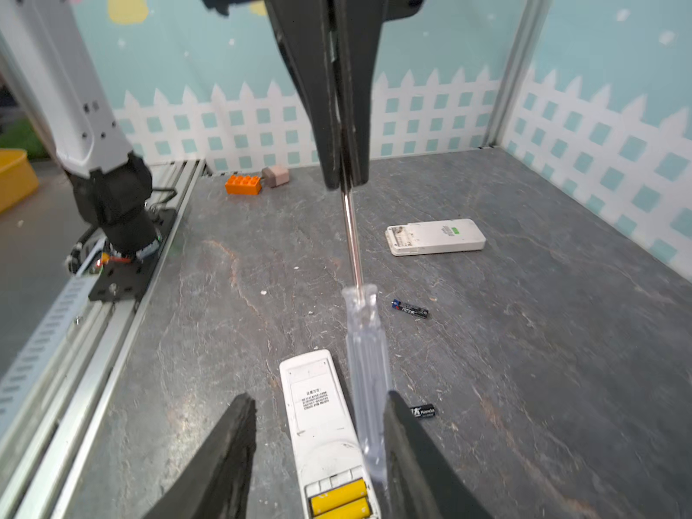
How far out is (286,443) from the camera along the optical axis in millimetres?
266

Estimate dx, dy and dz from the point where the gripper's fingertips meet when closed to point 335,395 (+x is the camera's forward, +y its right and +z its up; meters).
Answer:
(0.186, -0.001, -0.073)

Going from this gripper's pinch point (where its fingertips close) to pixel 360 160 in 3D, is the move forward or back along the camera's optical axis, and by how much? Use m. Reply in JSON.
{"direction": "forward", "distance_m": 0.019}

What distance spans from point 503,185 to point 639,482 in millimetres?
454

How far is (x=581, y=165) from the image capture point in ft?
1.92

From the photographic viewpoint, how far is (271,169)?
0.58 metres

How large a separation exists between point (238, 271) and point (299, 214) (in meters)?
0.16

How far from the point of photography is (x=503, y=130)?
75.5 centimetres

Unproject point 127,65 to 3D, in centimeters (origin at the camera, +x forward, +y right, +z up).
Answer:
(52.5, -43.3, 36.1)

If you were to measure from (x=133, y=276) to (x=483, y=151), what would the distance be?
738 mm

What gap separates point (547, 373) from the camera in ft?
1.06

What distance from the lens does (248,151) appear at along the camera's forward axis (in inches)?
26.82

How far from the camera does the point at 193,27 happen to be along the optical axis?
515 millimetres

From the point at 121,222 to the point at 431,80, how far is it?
67.3 cm

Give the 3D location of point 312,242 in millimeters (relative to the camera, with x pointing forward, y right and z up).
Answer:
(461, -55, 26)

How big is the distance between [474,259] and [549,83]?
17.52 inches

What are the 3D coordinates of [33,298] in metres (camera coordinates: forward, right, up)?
(0.364, -0.431, -0.051)

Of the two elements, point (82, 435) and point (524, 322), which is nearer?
point (82, 435)

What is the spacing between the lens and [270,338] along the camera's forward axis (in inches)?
13.37

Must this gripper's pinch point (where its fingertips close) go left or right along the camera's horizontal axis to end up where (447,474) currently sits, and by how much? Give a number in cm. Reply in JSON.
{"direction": "right", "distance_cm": 3.2}

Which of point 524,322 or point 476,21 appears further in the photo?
point 476,21

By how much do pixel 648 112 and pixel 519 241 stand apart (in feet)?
0.86

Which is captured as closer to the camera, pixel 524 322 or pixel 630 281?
pixel 524 322

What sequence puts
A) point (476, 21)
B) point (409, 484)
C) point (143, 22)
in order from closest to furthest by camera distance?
1. point (409, 484)
2. point (143, 22)
3. point (476, 21)

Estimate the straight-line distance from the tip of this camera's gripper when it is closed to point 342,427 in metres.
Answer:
0.19

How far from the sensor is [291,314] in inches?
14.39

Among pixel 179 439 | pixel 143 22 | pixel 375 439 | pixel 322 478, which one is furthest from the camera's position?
pixel 143 22
